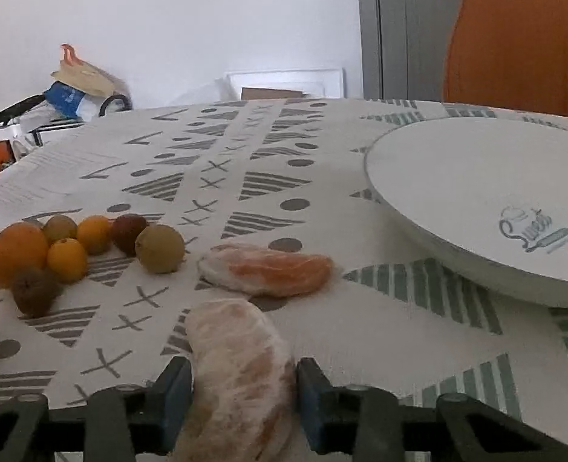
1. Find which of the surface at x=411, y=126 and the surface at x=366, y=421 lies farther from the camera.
The surface at x=411, y=126
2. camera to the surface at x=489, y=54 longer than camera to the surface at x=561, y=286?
Yes
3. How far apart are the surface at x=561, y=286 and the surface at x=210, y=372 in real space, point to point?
~13.5 centimeters
